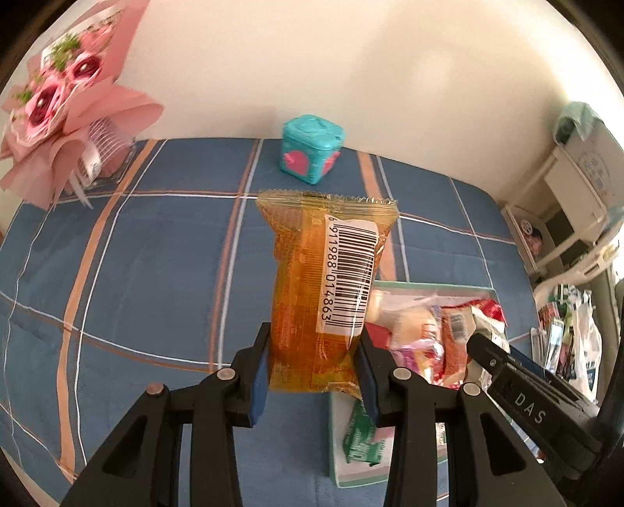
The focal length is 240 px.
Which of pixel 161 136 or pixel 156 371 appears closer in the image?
pixel 156 371

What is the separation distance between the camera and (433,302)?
258 millimetres

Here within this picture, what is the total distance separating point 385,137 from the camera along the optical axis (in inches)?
16.28

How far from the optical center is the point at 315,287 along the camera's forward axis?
9.2cm

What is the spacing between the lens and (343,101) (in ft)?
1.150

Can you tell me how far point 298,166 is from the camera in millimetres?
348

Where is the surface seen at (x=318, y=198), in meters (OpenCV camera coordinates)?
(0.003, -0.033, 0.110)

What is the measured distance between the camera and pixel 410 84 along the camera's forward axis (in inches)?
11.99

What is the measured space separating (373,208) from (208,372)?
0.223 m

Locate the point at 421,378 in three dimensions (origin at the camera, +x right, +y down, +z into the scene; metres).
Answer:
(0.038, 0.038, 0.070)

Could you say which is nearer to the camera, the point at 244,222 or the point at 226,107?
the point at 244,222

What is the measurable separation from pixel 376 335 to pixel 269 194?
0.195 meters

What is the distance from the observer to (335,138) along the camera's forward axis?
314mm

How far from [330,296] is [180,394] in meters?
0.067

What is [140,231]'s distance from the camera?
271mm

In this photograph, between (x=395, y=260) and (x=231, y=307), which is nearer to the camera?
(x=231, y=307)

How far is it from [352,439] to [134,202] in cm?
42.6

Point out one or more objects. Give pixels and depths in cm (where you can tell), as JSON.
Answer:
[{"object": "snack tray", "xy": [343, 473], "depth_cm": 18.9}, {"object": "teal box", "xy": [312, 148], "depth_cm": 30.6}, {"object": "orange snack packet", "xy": [327, 288], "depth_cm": 9.2}, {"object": "pink bouquet", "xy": [62, 116]}]
